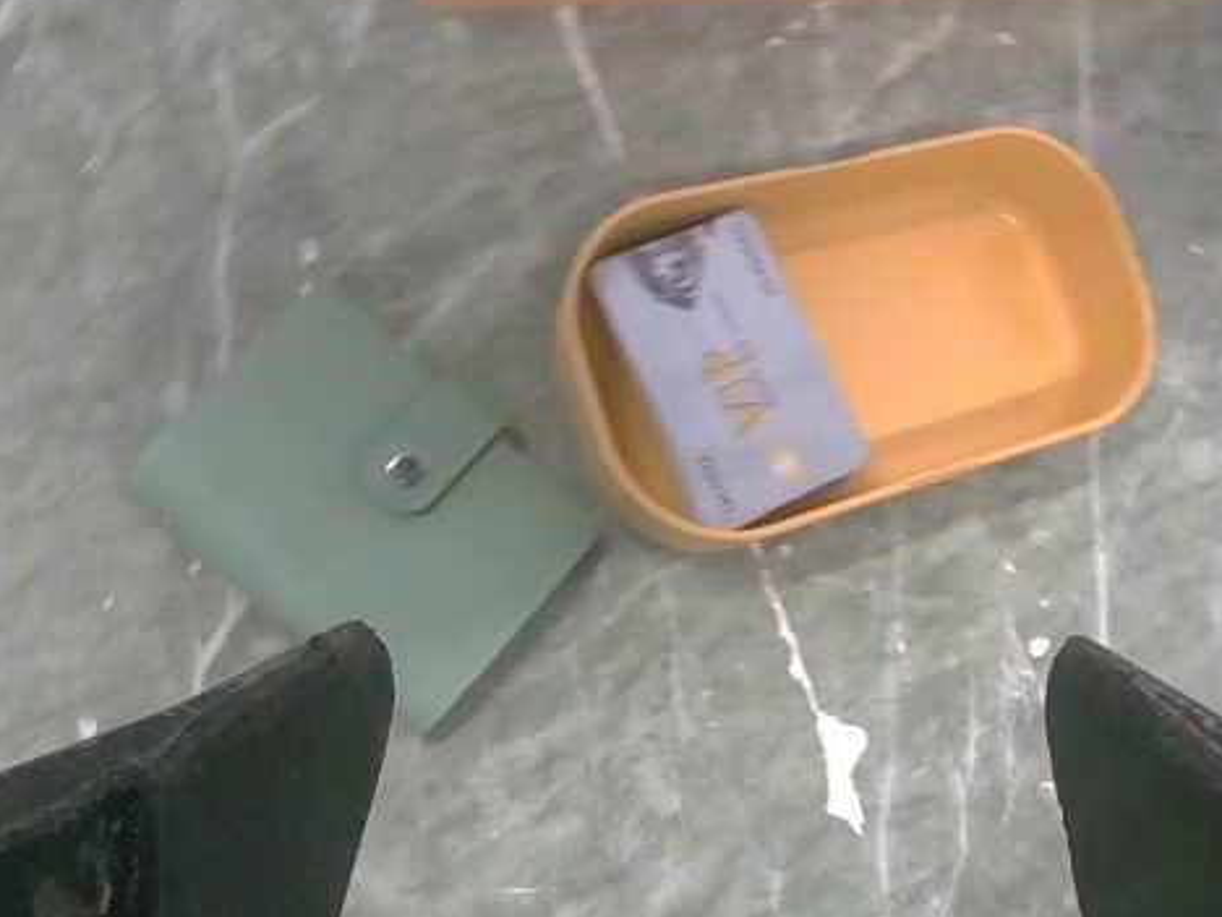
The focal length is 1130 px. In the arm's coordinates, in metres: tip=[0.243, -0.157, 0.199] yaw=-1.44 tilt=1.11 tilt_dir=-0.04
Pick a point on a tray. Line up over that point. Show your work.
Tray: pixel (954, 246)
Where the gripper would land: (526, 690)
Offset right in the picture ~ 0.137 m
Offset up in the picture ~ 0.155 m
Picture right, in the arm's axes = (cos(yaw), sin(yaw)) = (cos(-1.44), sin(-1.44)) = (0.130, -0.991)
Picture up, in the arm's axes = (-sin(yaw), cos(yaw)) = (0.991, 0.130)
Move = offset right * picture right + offset up * picture up = 0.137 * (0.130, -0.991) + 0.155 * (0.991, 0.130) = (0.171, -0.116) m
New position = tip + move = (0.243, -0.157) + (0.171, -0.116) = (0.414, -0.273) m
Length of the move = sqrt(0.171**2 + (-0.116)**2) = 0.207 m
Lined up already (within 0.02 m)? 0.207 >= 0.02, so no
